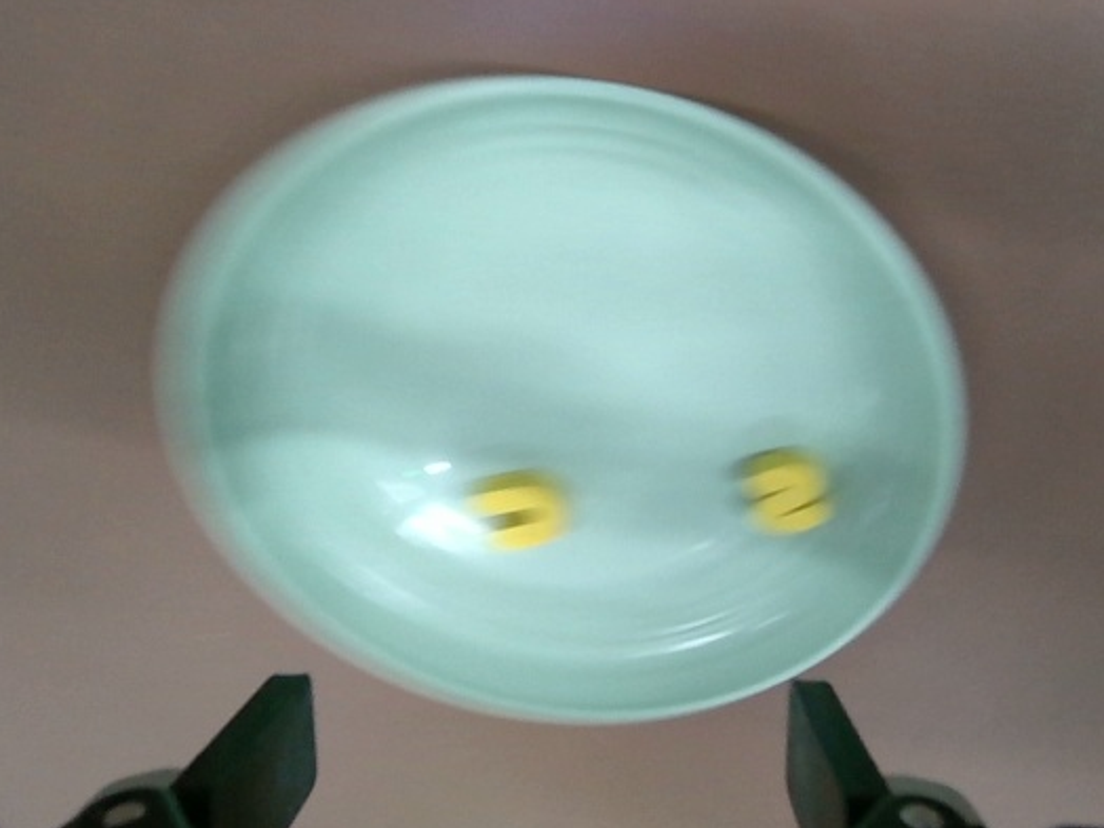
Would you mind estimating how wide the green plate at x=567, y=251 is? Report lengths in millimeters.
The estimated width of the green plate at x=567, y=251 is 223 mm.
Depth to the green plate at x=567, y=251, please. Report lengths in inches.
The distance from the camera to the green plate at x=567, y=251 is 7.8 in.
